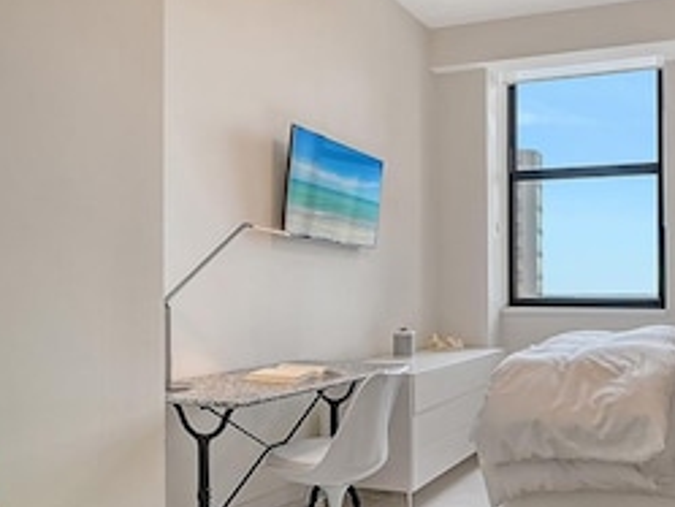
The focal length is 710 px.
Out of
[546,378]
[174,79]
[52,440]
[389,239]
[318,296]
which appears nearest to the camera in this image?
[52,440]

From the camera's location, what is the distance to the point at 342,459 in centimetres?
241

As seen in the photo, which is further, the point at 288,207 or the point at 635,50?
the point at 635,50

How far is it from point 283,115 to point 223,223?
63cm

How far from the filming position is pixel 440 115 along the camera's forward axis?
4.75m

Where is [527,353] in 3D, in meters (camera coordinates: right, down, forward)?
(0.71, 0.37, 2.53)

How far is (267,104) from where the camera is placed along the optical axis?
3.22 metres

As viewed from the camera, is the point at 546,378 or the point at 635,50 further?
the point at 635,50

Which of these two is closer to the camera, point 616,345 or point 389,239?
point 616,345

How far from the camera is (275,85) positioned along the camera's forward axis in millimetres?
3268

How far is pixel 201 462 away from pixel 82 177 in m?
1.03

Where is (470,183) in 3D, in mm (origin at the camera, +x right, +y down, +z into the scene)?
(902, -463, 4623)

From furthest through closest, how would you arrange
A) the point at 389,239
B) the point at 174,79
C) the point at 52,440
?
the point at 389,239 → the point at 174,79 → the point at 52,440

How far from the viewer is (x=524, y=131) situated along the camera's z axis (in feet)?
16.0

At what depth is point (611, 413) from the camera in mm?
2083

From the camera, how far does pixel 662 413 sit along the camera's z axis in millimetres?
2017

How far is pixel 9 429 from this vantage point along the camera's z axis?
1721mm

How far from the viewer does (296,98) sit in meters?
3.39

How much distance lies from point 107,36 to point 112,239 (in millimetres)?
505

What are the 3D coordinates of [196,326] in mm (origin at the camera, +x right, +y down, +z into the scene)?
(-493, 280, 2848)

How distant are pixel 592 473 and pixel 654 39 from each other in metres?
2.80

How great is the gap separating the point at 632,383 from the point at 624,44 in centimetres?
260

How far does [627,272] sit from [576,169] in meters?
0.79
